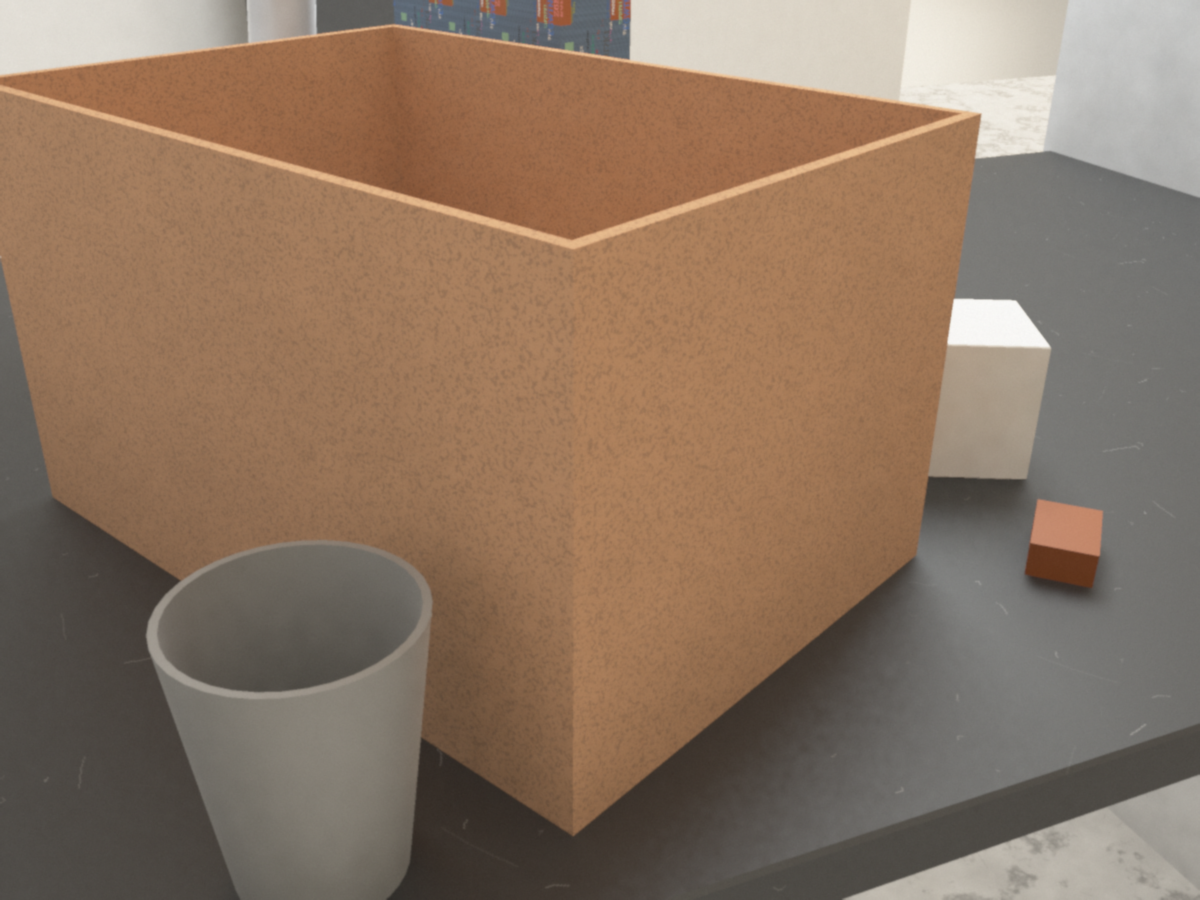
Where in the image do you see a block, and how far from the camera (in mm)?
(1064, 543), 596 mm

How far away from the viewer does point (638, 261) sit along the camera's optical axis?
369 millimetres

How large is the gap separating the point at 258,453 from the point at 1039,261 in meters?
0.774

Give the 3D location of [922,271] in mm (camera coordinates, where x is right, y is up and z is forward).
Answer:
(138, 76, 524)

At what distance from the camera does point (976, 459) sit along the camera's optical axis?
27.11 inches

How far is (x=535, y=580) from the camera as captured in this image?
407 millimetres

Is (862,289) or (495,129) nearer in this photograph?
(862,289)

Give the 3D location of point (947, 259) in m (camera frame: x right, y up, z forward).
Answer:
(0.153, 0.084, 0.540)

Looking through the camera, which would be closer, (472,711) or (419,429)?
(419,429)

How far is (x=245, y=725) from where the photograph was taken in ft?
1.156

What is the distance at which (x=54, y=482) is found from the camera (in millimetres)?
656

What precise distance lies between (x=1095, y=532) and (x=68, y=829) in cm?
47.7

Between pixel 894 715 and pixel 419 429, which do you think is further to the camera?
pixel 894 715

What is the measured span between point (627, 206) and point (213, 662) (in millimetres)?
352

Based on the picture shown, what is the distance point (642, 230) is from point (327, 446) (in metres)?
0.165

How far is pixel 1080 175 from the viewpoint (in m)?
1.323

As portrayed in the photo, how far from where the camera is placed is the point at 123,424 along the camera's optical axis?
57.6 centimetres

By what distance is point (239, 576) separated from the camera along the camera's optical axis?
1.361ft
